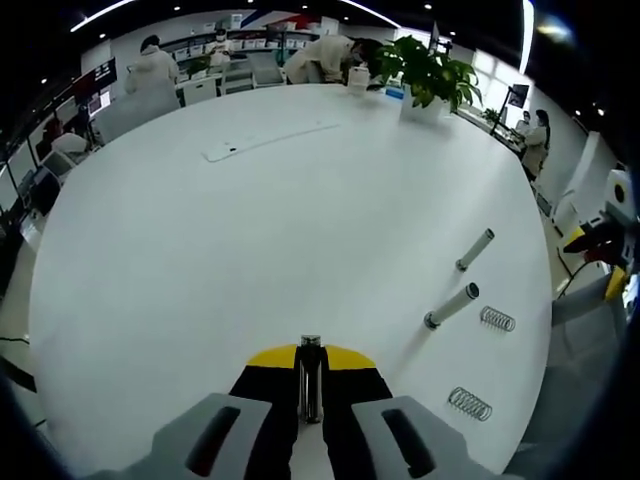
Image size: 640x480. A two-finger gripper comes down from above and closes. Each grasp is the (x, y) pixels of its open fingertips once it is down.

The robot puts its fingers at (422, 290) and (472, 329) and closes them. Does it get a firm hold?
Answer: Yes

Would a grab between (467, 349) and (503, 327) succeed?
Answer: No

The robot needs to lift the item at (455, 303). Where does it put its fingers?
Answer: [[439, 290], [460, 326]]

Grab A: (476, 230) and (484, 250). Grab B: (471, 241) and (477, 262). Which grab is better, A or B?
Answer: B

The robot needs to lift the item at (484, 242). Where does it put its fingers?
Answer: [[472, 241], [477, 263]]

